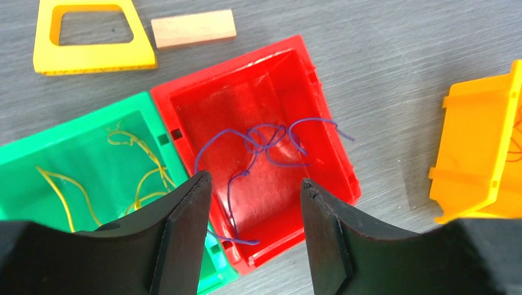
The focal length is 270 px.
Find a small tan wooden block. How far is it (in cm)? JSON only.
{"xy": [207, 27], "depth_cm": 24.8}
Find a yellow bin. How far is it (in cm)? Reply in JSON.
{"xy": [475, 173], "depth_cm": 27.3}
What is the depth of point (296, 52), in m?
0.20
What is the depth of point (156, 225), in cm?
7.5
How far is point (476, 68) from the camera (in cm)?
33.8
